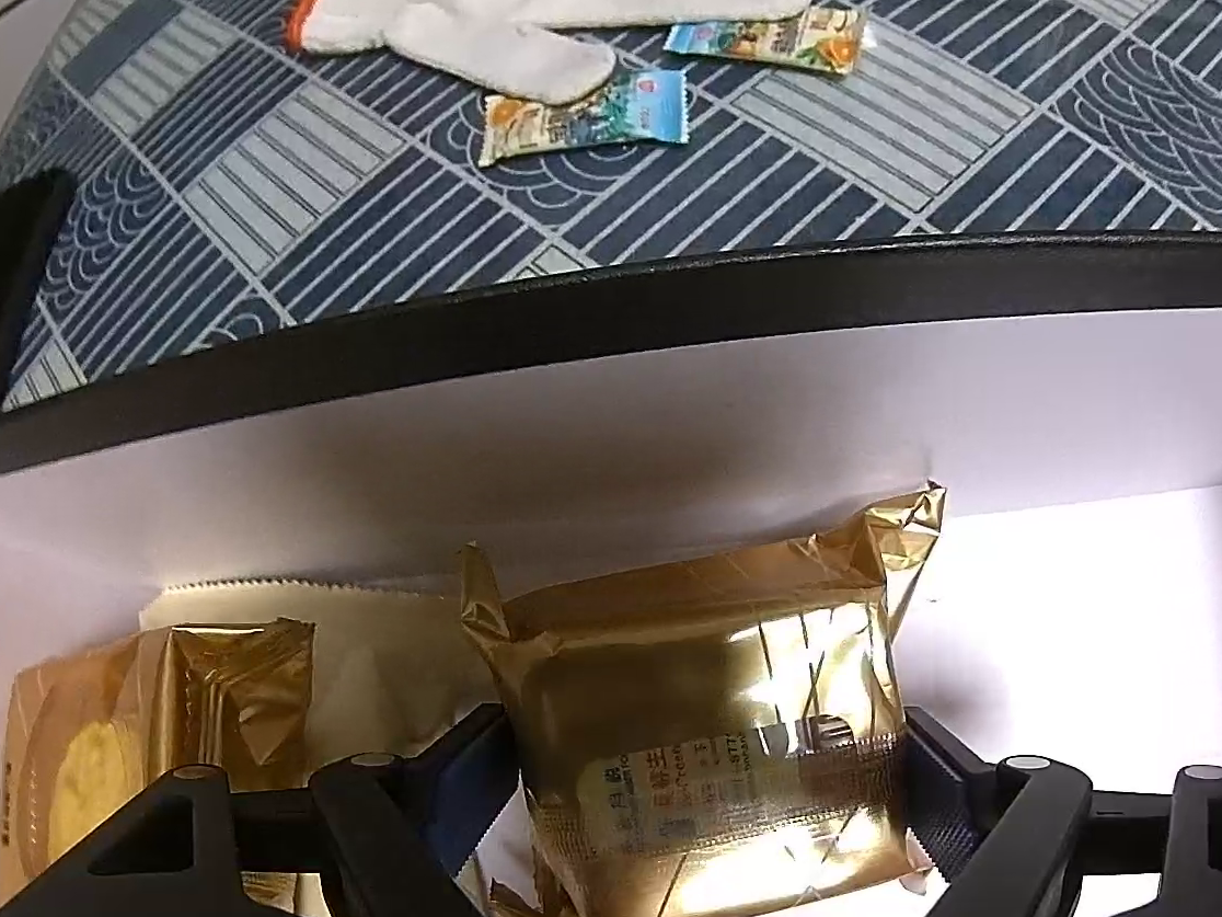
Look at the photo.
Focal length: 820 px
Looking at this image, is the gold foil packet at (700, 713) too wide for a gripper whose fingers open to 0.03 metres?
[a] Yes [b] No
a
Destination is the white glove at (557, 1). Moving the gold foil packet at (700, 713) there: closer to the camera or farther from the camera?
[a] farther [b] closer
a
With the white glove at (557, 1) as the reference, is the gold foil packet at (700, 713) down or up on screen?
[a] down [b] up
a
